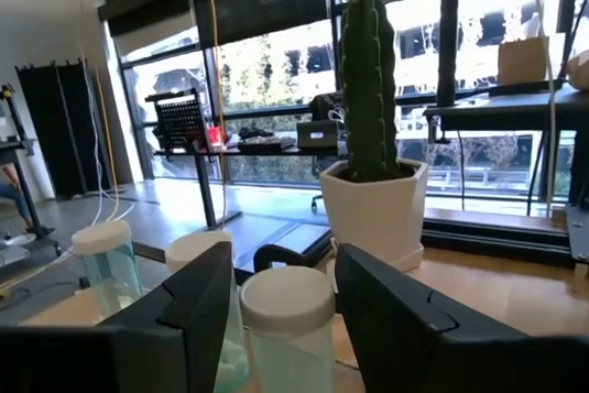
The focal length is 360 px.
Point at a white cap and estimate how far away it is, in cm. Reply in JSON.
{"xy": [286, 328], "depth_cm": 9.2}
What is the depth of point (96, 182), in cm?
428.8
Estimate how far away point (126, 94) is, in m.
4.488
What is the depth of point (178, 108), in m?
2.466
